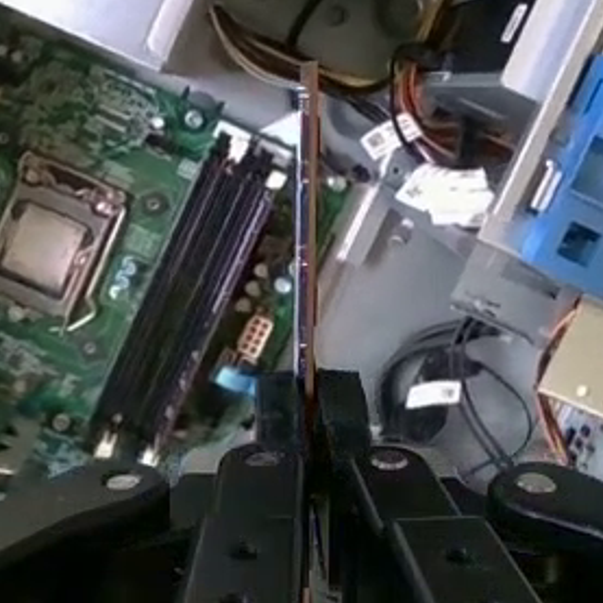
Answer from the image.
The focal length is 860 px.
Prompt: Exceeds 2cm in width: the processor socket?
Response: yes

Prompt: How far is the processor socket from where the picture was taken?
Response: 39.5cm, roughly.

